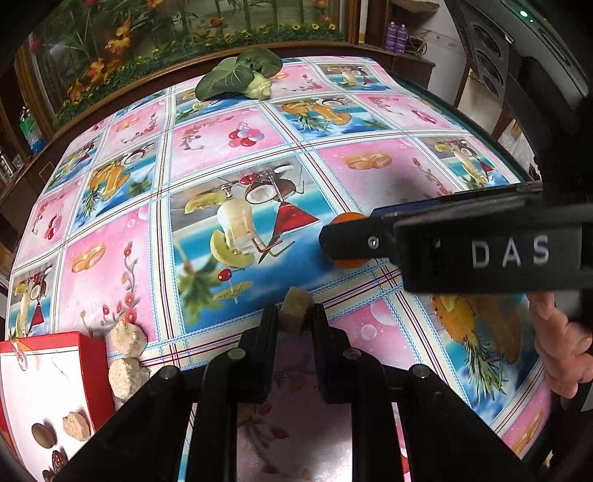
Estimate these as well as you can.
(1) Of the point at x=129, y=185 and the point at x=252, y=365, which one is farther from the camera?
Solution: The point at x=129, y=185 sits farther back.
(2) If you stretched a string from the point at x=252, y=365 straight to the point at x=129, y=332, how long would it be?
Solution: They're about 95 mm apart.
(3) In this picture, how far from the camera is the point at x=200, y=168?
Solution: 200 mm or so.
